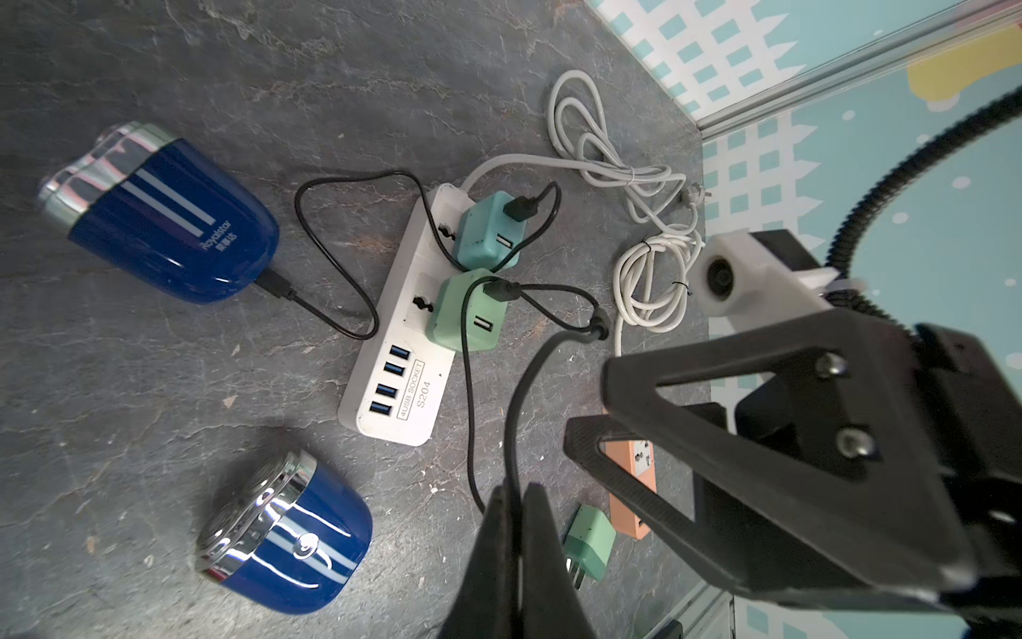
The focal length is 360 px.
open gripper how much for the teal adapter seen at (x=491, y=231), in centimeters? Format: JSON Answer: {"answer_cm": 4.1}
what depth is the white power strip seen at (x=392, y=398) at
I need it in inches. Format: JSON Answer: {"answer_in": 8.1}
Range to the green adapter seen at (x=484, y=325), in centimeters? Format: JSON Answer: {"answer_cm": 20.0}
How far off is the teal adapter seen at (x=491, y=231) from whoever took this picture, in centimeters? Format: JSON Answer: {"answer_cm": 20.9}
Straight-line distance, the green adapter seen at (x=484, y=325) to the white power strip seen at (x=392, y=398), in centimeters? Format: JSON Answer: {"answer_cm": 6.8}
